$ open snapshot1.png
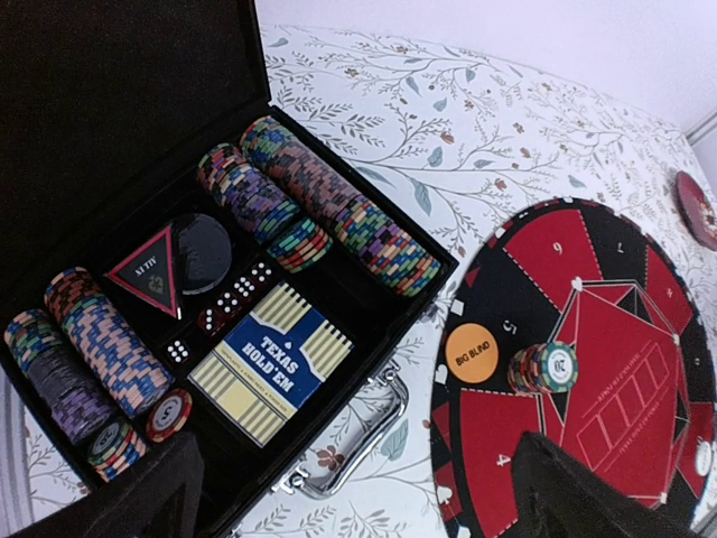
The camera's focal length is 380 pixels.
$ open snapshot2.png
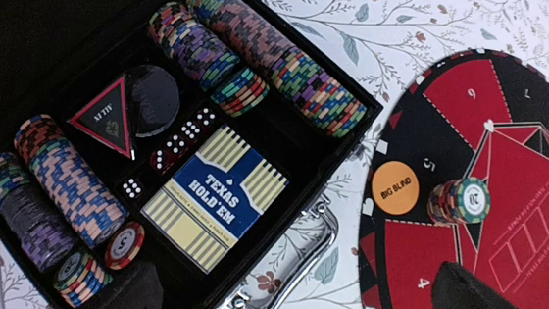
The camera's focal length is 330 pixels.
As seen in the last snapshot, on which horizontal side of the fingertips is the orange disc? Right
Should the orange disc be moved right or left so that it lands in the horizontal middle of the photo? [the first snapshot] Left
